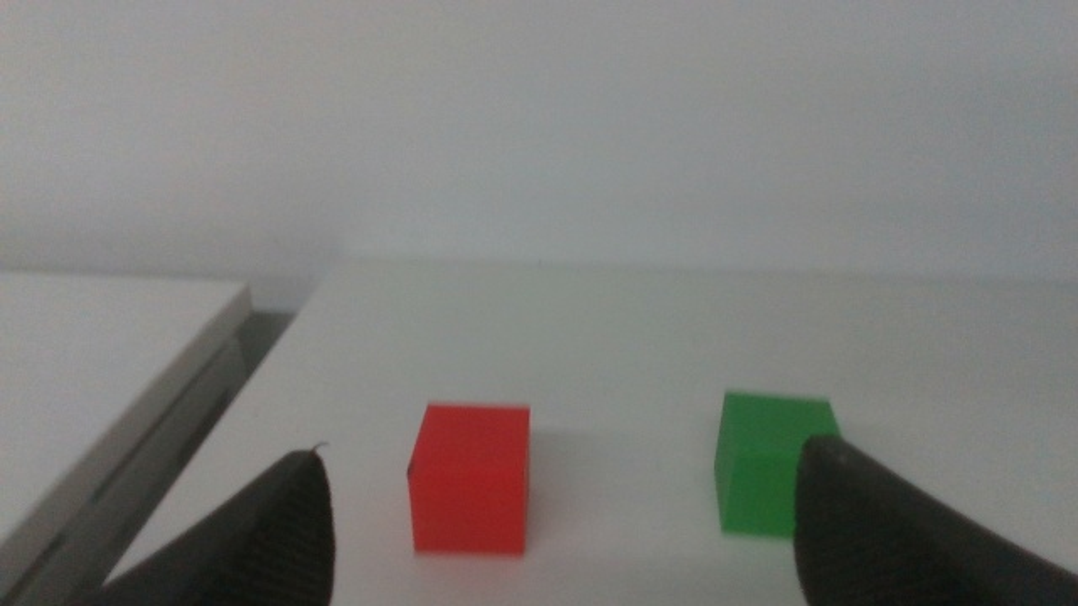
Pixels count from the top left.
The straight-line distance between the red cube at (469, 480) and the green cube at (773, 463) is 0.145 metres.
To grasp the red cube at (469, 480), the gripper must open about 0.054 metres.
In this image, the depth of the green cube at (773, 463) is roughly 0.365 metres.
